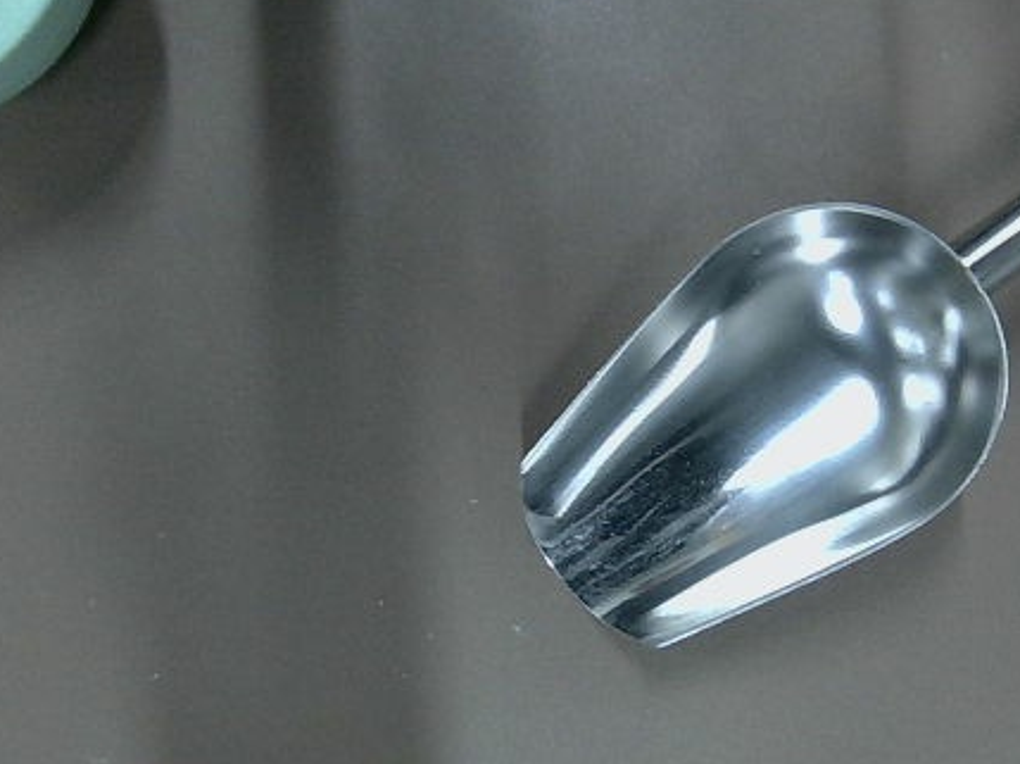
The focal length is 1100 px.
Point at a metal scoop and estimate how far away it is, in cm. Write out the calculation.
Position in the image: (785, 427)
Endpoints: (851, 205), (981, 465)
Size in the image = sqrt((981 - 851)**2 + (465 - 205)**2) = 291 px
Real size ~ 8.3 cm
Distance = focal length * real size / size in the image = 1100 * 8.3 / 291 = 31.4 cm
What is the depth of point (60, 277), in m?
0.347
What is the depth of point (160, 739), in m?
0.349
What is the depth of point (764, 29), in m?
0.348
